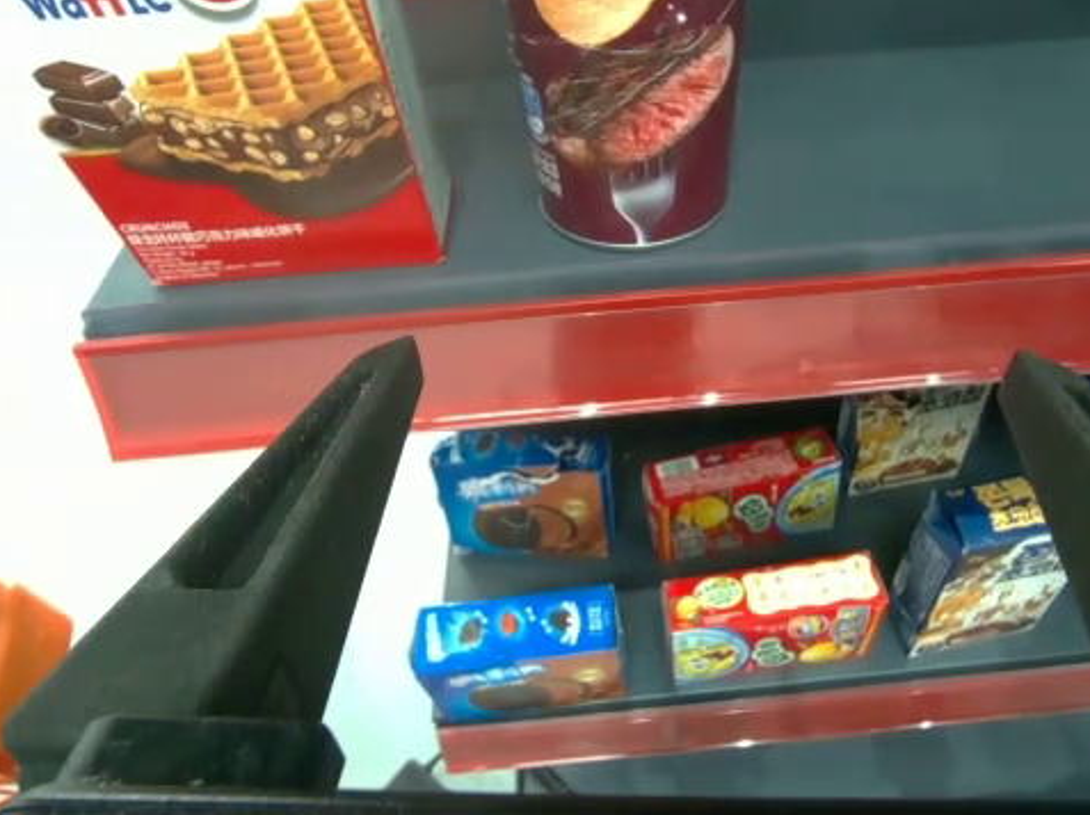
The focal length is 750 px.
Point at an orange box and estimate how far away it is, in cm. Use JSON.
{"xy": [759, 619], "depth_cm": 46.8}
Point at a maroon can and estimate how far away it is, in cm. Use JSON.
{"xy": [622, 53], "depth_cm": 19.2}
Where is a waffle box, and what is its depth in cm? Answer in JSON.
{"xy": [227, 103], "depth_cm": 19.0}
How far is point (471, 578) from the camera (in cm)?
57.2
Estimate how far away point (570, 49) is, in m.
0.19
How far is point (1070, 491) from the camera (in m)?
0.11
